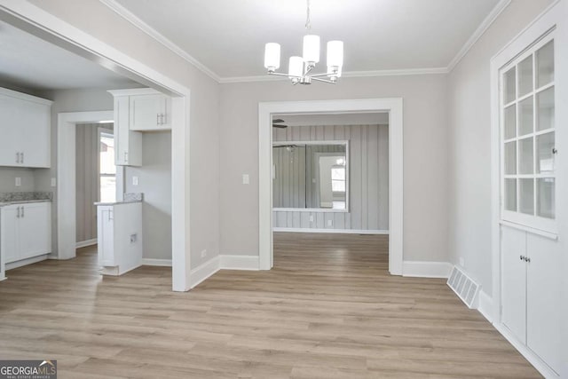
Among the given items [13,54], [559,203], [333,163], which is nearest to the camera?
[559,203]

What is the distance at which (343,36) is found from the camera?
10.9 feet

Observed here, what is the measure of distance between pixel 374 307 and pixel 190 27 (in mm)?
3131

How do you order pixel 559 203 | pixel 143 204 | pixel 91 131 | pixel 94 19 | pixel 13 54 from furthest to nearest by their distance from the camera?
pixel 91 131 > pixel 143 204 > pixel 13 54 > pixel 94 19 > pixel 559 203

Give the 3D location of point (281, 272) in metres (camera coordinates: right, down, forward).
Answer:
(-0.03, 1.11, 4.62)

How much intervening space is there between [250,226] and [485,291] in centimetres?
282

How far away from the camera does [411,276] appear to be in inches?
171

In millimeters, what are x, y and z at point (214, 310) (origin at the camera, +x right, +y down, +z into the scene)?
(-657, 1139, 3236)

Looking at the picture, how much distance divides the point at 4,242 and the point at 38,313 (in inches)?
81.6

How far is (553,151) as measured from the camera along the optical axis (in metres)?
2.03

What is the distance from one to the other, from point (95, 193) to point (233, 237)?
142 inches

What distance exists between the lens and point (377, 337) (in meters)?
2.64

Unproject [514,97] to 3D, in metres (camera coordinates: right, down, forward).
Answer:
(1.73, -0.69, 2.58)

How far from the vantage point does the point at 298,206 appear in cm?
844

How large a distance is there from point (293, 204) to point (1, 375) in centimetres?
669

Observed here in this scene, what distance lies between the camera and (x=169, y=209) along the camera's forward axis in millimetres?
4957

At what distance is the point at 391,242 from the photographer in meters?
4.43

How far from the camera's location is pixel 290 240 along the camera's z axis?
7.03 metres

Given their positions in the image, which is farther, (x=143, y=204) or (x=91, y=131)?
(x=91, y=131)

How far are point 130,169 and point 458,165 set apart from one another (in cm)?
438

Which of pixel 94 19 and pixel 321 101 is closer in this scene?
pixel 94 19

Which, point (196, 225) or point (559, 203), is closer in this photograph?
point (559, 203)

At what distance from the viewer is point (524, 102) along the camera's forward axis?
7.98 ft
